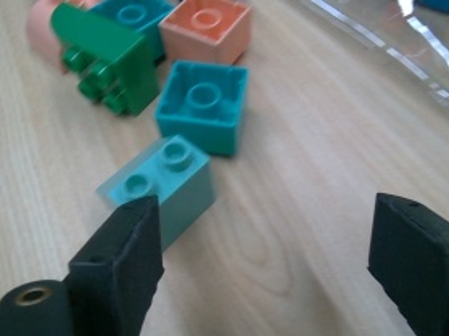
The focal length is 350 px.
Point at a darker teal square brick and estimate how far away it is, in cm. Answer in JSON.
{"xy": [203, 105], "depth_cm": 13.5}
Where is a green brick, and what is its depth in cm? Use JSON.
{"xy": [103, 57], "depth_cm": 13.9}
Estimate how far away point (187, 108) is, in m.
0.144
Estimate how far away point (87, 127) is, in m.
0.161
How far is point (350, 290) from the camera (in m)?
0.124
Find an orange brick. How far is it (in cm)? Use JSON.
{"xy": [206, 28], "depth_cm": 15.9}
